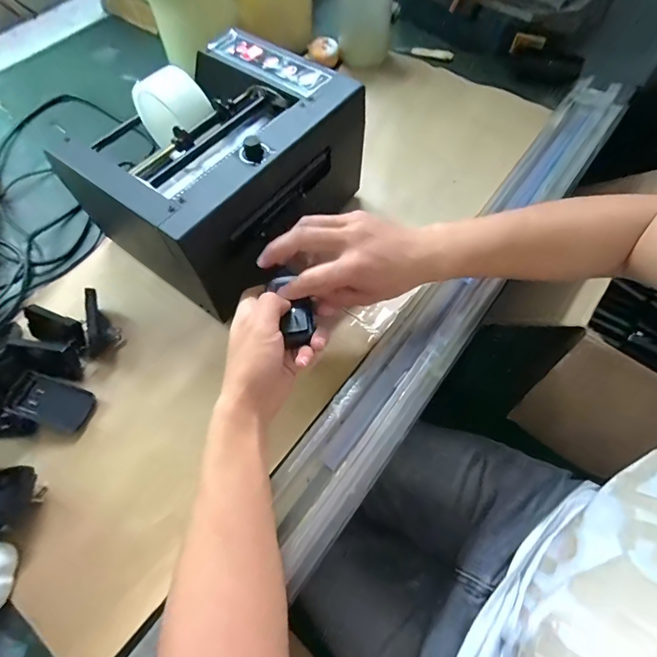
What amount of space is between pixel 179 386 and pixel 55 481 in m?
0.14

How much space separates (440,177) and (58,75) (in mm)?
667

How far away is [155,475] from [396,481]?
12.25 inches

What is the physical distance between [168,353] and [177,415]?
71 mm

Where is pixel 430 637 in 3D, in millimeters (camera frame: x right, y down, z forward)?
(112, 337, 421)

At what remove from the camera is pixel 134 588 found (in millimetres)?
321

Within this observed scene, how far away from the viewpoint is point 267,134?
0.36 m

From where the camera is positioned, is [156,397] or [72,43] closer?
[156,397]

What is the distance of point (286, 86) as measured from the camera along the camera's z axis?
39.6 centimetres

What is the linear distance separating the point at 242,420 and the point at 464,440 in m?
0.35

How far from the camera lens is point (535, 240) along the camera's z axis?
35.3 cm

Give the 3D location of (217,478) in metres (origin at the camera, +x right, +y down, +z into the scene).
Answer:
(-0.079, 0.107, 0.275)

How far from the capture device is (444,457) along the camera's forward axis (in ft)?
1.70

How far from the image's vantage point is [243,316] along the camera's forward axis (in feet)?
1.08

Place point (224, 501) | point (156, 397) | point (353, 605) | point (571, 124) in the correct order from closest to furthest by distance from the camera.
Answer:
1. point (224, 501)
2. point (156, 397)
3. point (353, 605)
4. point (571, 124)

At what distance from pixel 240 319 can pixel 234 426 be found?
0.09m

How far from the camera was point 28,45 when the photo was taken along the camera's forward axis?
688 mm

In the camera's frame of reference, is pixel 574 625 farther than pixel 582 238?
No

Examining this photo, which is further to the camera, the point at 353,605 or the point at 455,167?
the point at 455,167

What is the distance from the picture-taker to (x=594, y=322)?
578 mm

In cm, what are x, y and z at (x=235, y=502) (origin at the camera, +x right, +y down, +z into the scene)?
(-6.5, 12.2, 27.0)

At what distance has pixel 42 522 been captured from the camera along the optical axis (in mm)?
351

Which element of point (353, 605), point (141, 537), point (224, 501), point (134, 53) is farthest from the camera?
point (134, 53)
